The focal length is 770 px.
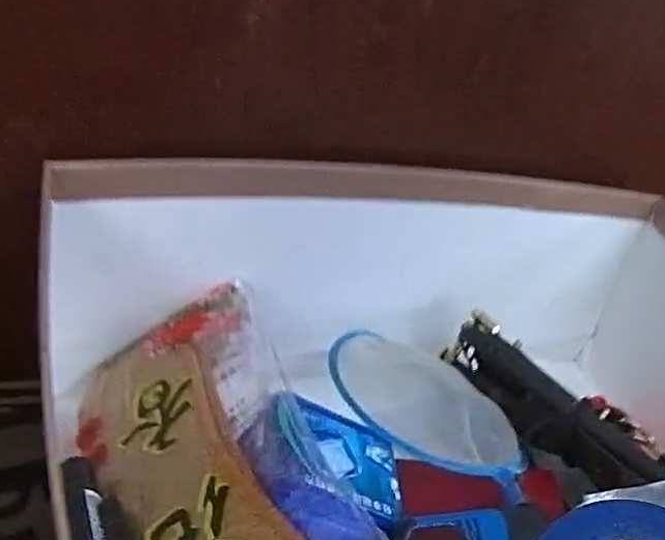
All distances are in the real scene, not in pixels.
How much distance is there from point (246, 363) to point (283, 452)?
0.049 metres

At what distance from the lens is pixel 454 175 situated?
1.096 ft

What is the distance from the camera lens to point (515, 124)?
1.120 ft

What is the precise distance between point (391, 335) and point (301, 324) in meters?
0.048

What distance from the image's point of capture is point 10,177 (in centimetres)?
27.8

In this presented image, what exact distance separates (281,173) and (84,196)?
0.078 meters

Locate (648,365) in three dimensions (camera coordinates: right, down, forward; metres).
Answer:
(0.165, 0.049, 0.380)

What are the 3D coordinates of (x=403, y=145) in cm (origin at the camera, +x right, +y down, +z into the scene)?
(2.9, -5.3, 32.9)

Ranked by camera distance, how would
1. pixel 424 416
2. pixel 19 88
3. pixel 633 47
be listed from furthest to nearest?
pixel 633 47 → pixel 424 416 → pixel 19 88

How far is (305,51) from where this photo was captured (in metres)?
0.291

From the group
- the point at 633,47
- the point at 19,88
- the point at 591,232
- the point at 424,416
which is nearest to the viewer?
the point at 19,88

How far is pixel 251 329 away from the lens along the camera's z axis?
312 millimetres

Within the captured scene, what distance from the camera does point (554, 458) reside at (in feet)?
1.032

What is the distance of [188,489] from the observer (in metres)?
0.244

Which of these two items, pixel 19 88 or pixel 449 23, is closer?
pixel 19 88

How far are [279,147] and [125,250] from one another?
2.87 inches

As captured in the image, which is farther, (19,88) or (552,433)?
(552,433)

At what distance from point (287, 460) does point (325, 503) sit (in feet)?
0.073

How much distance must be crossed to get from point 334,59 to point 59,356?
163 mm

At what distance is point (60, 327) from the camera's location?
307 millimetres

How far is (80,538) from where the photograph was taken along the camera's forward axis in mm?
230

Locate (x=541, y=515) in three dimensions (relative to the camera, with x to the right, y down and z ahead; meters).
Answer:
(0.076, 0.092, 0.271)

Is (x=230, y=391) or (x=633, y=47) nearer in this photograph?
(x=230, y=391)
